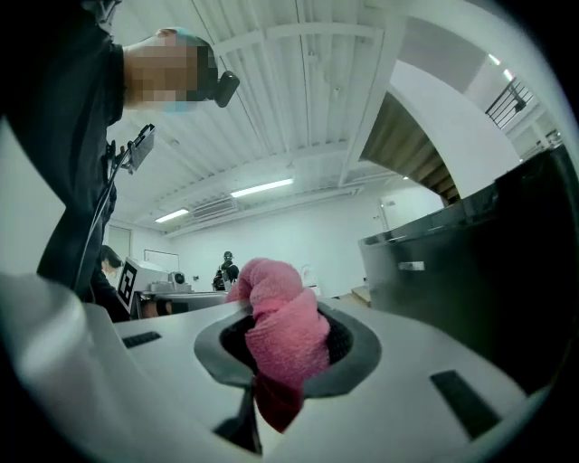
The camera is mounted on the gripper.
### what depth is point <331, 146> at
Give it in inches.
80.8in

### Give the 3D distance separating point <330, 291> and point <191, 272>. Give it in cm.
411.3cm

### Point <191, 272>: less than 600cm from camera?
yes

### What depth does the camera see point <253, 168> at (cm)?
221.0cm

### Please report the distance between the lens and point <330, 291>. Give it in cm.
309.6cm

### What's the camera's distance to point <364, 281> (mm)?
3022mm

